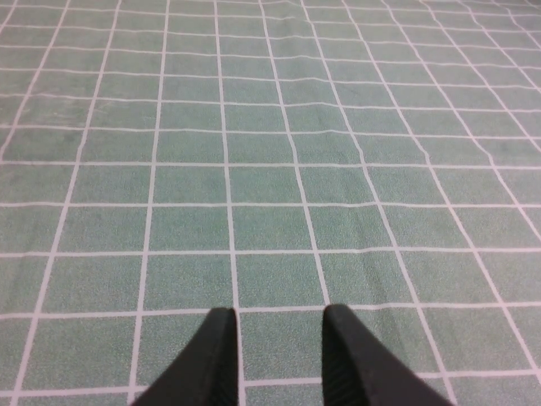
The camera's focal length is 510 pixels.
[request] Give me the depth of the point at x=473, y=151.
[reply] 38.4 centimeters.
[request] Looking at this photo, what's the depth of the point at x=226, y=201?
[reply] 31.8 centimeters.
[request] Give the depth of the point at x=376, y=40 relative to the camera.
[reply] 50.9 centimeters.
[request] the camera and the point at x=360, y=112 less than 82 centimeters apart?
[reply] Yep.
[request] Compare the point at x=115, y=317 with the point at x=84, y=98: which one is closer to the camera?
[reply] The point at x=115, y=317.
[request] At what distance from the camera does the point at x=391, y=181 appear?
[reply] 35.0 centimeters.
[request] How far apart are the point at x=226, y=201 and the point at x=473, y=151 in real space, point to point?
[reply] 19.3 centimeters.
